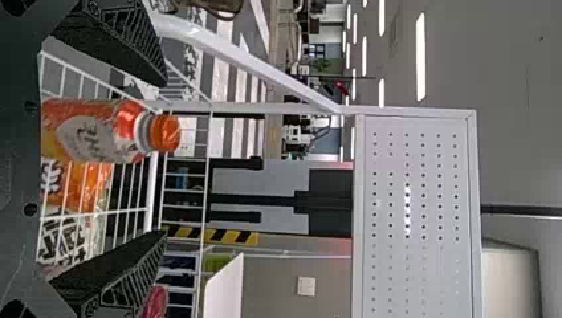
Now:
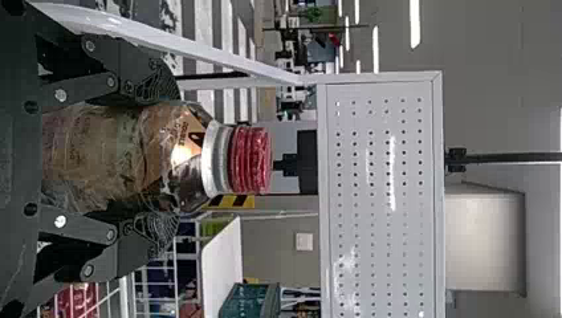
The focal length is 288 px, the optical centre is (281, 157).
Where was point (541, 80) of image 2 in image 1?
[548, 137]
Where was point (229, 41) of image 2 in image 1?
[243, 83]
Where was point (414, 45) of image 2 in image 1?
[420, 98]
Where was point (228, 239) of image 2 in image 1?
[231, 275]
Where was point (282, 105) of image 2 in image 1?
[287, 147]
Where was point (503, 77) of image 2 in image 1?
[509, 133]
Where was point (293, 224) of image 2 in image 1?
[296, 266]
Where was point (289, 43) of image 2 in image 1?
hidden
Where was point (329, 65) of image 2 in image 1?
hidden
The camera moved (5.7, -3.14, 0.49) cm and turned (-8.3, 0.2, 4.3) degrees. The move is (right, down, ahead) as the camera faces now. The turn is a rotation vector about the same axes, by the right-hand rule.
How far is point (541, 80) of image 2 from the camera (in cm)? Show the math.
Match in image 1: (548, 137)
Lens distortion: small
Without the rotation = (548, 137) rotated by (8.3, -0.2, -4.3) degrees = (549, 74)
Disparity in x = 549 - 541 = 8 px, too small to triangulate
Estimated depth ≈ 180.1 cm
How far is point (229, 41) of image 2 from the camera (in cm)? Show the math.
Match in image 1: (243, 83)
Lens distortion: small
Without the rotation = (243, 83) rotated by (8.3, -0.2, -4.3) degrees = (233, 40)
Disparity in x = 233 - 229 = 4 px, too small to triangulate
Estimated depth ≈ 443.2 cm
